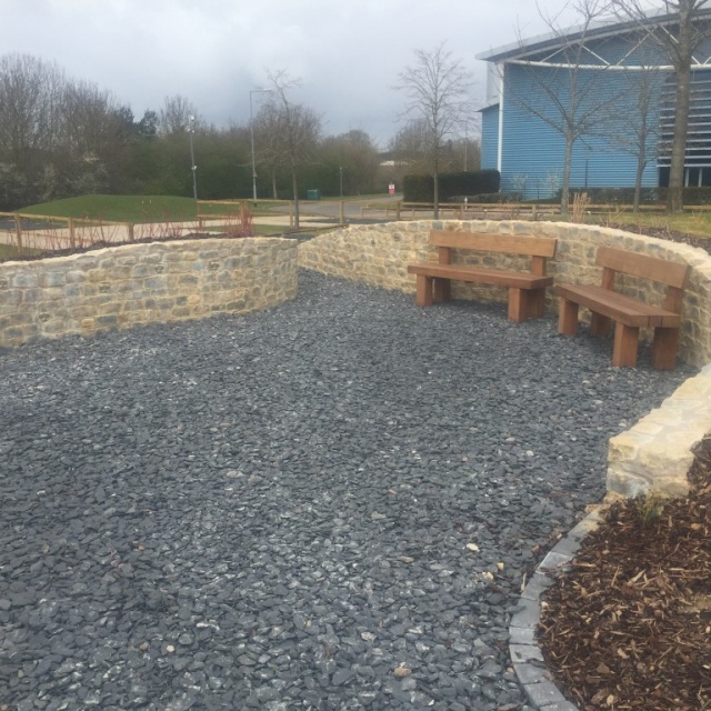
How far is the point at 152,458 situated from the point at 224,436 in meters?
0.56

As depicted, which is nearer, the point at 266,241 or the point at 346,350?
the point at 346,350

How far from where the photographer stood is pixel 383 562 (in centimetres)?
350

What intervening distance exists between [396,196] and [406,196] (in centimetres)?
1401

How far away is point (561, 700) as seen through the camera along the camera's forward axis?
2502 mm

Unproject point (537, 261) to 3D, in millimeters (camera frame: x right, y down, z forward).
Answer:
(2106, -1088, 8547)

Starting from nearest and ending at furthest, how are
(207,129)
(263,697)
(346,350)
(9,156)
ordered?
(263,697)
(346,350)
(9,156)
(207,129)

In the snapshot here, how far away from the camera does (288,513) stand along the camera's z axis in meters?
3.98

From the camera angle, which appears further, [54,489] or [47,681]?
[54,489]

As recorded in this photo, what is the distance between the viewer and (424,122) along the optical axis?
2852cm

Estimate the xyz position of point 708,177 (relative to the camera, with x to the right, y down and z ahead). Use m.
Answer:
(13.61, -6.88, 28.45)

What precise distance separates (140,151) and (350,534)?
137 feet

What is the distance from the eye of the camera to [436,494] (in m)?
4.15

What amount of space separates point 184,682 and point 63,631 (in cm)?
61

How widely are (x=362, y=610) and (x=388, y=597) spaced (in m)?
0.15

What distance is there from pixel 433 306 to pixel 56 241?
27.1 feet

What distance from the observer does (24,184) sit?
35.2 metres

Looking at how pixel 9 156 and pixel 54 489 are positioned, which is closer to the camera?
pixel 54 489

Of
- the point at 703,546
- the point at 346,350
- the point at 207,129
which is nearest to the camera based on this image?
the point at 703,546

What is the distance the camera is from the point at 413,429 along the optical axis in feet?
16.9

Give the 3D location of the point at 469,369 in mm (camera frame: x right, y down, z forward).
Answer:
(1018, 124, 6590)

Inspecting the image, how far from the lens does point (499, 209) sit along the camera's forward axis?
21.6 m

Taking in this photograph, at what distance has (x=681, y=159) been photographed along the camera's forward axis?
14789 millimetres
